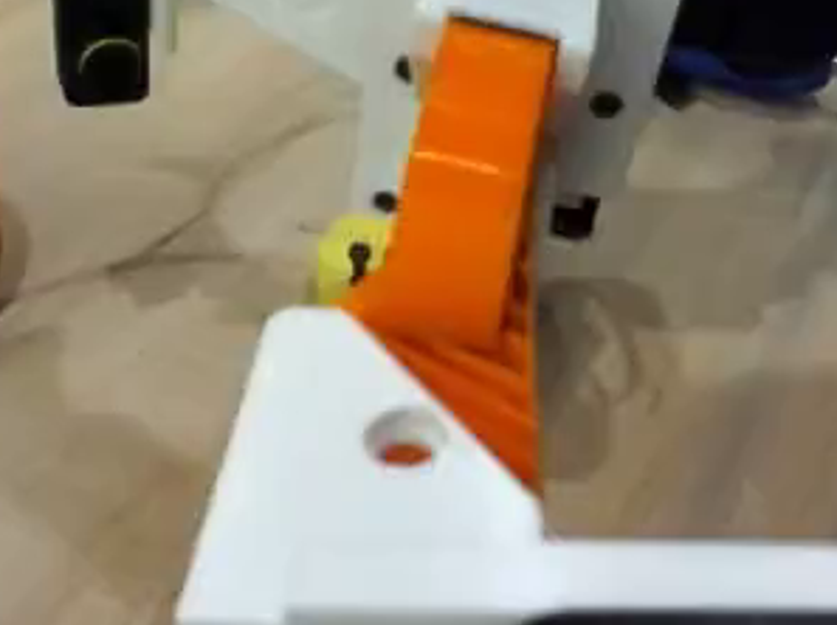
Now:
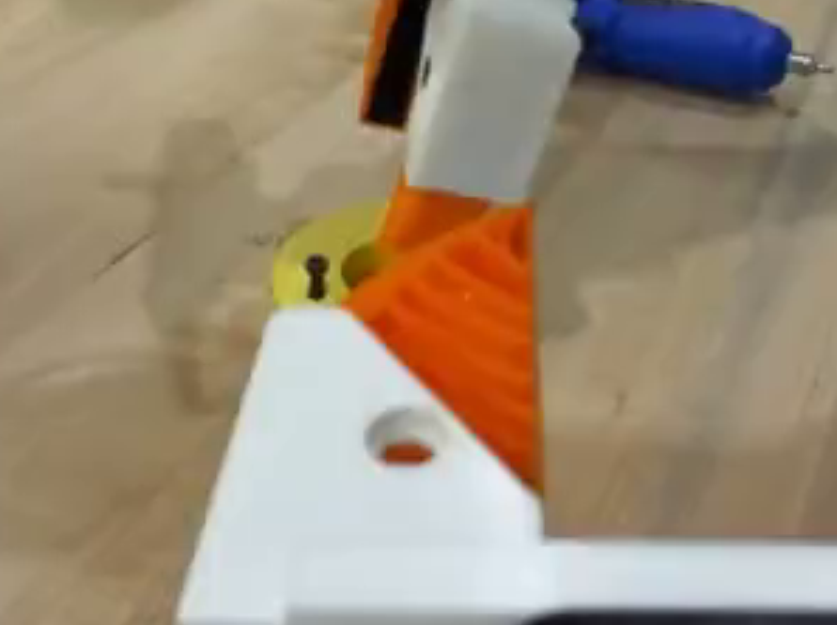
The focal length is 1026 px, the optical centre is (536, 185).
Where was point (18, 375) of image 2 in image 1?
[67, 350]
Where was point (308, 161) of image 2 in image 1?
[353, 150]
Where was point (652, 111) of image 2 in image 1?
[695, 110]
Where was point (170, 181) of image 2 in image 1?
[218, 166]
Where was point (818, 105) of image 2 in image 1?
out of view
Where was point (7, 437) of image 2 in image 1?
[55, 410]
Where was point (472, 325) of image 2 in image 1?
moved
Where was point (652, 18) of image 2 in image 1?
hidden
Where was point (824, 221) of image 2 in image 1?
out of view
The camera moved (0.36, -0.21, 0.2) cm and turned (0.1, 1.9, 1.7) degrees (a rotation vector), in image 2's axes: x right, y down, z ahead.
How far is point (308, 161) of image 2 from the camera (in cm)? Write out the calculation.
Match in image 1: (353, 150)
Lens distortion: small
Without the rotation = (353, 150) rotated by (-0.1, -1.9, -1.7) degrees = (317, 158)
Parallax in x = 317 - 308 = 9 px, too small to triangulate
Depth ~ 48.9 cm
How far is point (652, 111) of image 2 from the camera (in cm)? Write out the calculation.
Match in image 1: (695, 110)
Lens distortion: small
Without the rotation = (695, 110) rotated by (-0.1, -1.9, -1.7) degrees = (658, 108)
Parallax in x = 658 - 652 = 6 px, too small to triangulate
Depth ~ 54.6 cm
